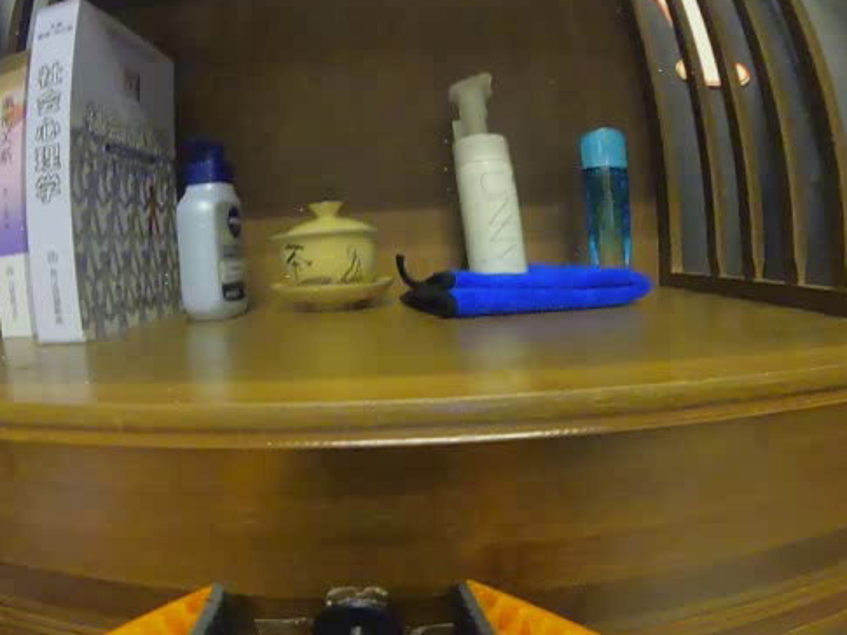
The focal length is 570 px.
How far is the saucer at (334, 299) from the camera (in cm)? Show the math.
Actual size ≈ 6.9 cm
Edge pixels: (282, 297), (383, 292)
Size in the image = √((383 − 282)² + (297 − 292)²) = 101 px
Depth = focal length × actual size ÷ size in the image = 570 × 6.9 ÷ 101 = 38.9 cm
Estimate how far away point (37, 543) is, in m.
0.16
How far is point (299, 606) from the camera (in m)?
0.15
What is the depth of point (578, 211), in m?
0.47
